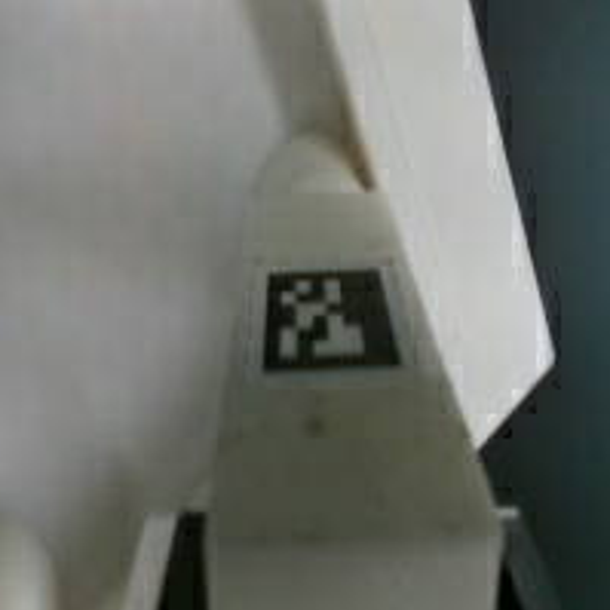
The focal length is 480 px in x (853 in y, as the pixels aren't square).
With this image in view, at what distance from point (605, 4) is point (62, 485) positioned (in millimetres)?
177

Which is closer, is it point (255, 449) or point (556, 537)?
point (255, 449)

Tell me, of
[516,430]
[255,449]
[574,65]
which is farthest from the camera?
[516,430]

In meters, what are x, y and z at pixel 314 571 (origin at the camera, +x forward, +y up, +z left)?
(0.056, -0.017, -0.001)

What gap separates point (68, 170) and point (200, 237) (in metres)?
0.04

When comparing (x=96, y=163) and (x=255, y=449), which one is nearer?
(x=255, y=449)

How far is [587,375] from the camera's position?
0.17 metres

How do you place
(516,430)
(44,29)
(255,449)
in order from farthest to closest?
(516,430) > (44,29) > (255,449)

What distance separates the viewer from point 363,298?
85 mm

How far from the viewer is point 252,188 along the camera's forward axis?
0.441 feet

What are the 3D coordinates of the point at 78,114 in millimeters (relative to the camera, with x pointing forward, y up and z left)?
(125, 28, 59)

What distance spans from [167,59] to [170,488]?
0.07 metres

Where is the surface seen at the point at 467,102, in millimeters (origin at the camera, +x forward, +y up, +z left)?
(110, 26, -37)

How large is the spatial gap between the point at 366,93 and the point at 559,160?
7.4cm

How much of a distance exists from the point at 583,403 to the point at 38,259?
17.4 centimetres

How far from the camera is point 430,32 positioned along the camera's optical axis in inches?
4.16

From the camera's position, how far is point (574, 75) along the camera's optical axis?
142 mm

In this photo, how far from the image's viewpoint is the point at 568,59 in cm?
14.0

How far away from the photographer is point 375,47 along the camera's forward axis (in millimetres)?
105

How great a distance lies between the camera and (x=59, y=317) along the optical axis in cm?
13.6

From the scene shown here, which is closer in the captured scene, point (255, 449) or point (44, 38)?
point (255, 449)

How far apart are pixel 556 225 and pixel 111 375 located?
137 millimetres

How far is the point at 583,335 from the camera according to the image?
0.16 meters
